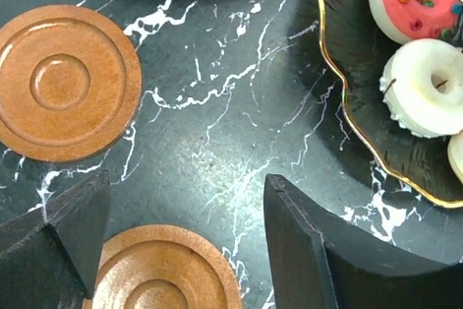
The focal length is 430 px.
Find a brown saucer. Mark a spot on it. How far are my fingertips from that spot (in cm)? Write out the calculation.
Where the fingertips would meet: at (183, 184), depth ≈ 14.9 cm
Brown saucer: at (59, 70), depth ≈ 29.2 cm
Forward = object depth - fingertip depth = 29.2 - 14.9 = 14.3 cm
Right of the fingertips ≈ -9.3 cm
Down from the fingertips ≈ -6.1 cm
Straight-line distance = √(forward² + right² + down²) = √(14.3² + (-9.3)² + (-6.1)²) = 18.1 cm
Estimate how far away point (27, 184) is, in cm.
28.3
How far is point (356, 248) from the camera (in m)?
0.080
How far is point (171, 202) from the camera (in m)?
0.290
